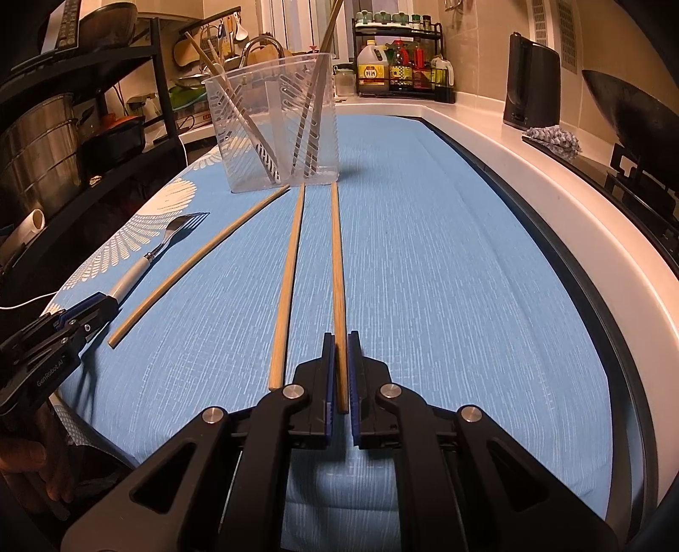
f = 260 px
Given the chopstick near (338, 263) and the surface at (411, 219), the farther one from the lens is the surface at (411, 219).
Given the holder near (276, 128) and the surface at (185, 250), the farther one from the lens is the holder near (276, 128).
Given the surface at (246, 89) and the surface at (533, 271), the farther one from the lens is the surface at (246, 89).
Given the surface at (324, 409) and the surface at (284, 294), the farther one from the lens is the surface at (284, 294).
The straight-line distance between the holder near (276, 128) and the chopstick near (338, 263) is 7.3 inches.
